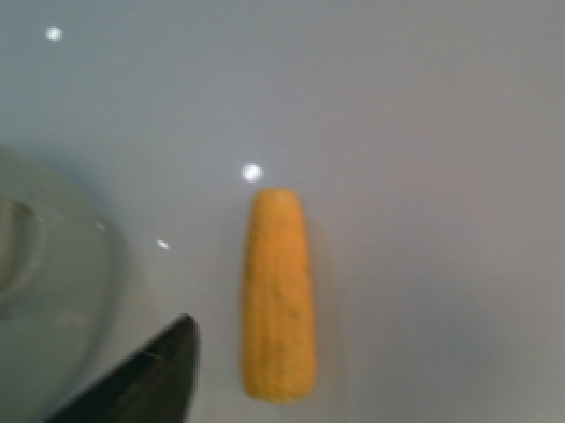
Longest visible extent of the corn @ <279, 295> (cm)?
15.0
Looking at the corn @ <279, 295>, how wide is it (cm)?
4.8
